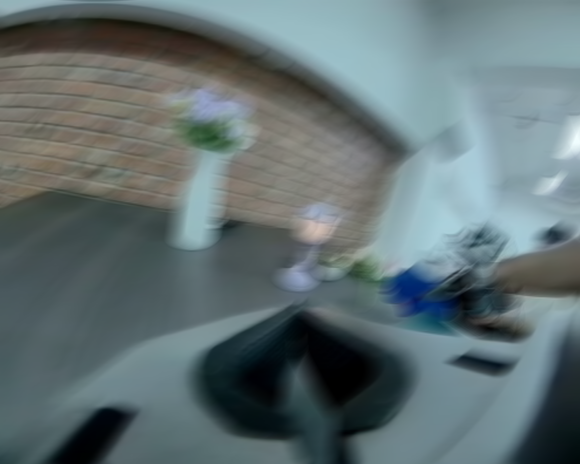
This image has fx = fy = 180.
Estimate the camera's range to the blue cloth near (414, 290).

30.8 cm

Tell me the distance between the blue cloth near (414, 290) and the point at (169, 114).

87.1 cm

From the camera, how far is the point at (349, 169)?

89.2 cm

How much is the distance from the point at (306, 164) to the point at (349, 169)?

27.7 cm

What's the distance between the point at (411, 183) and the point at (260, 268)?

107.0 cm

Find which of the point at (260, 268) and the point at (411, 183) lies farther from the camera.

the point at (411, 183)

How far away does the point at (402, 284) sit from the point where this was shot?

32.5 cm

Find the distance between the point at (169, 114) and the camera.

47.0 cm

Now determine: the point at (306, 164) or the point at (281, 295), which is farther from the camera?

the point at (306, 164)

